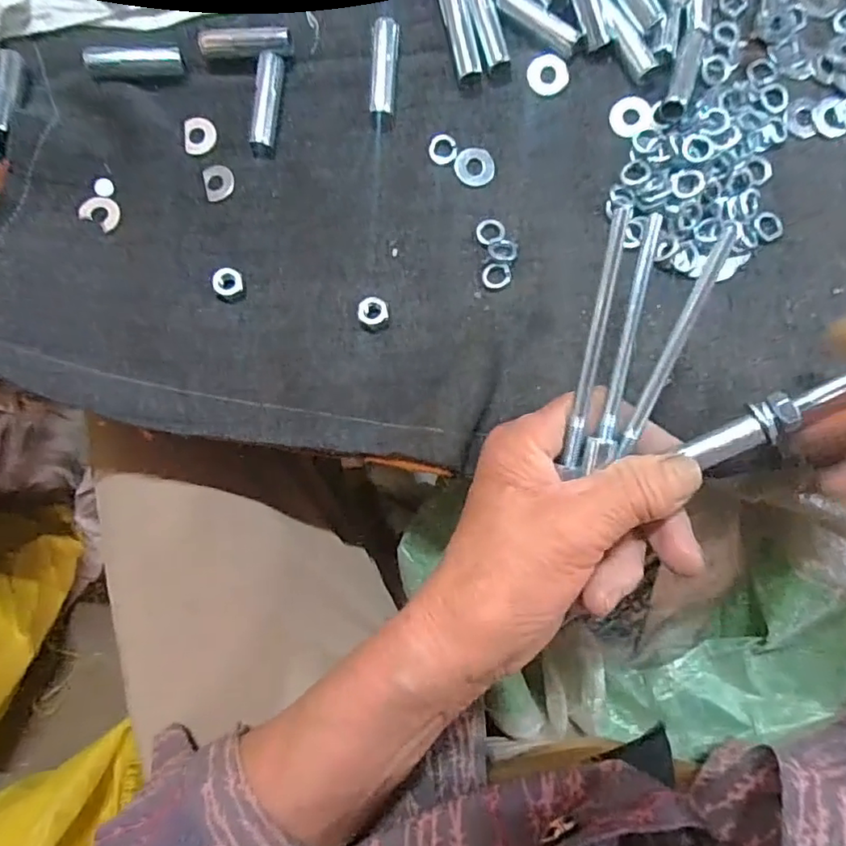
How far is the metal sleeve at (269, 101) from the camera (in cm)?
28.0
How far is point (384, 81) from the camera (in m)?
0.27
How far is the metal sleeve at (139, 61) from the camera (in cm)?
28.0
